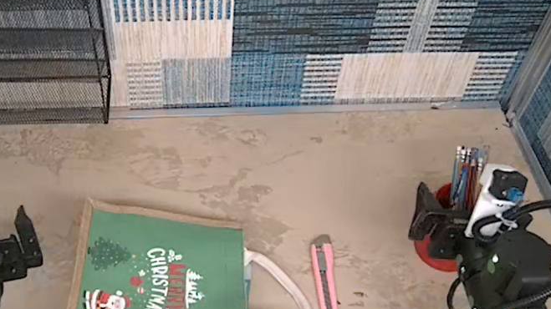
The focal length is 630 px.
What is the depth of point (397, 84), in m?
1.245
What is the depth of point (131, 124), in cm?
121.3
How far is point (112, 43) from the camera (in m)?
1.150
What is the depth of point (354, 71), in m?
1.216
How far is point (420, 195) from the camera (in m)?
0.862
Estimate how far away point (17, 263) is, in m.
0.779
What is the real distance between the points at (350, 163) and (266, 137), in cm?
17.0
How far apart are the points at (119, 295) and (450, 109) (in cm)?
78.5
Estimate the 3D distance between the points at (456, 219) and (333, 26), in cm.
47.9
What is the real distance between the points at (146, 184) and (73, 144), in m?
0.171
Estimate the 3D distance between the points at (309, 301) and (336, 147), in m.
0.344
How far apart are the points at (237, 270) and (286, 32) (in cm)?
46.3
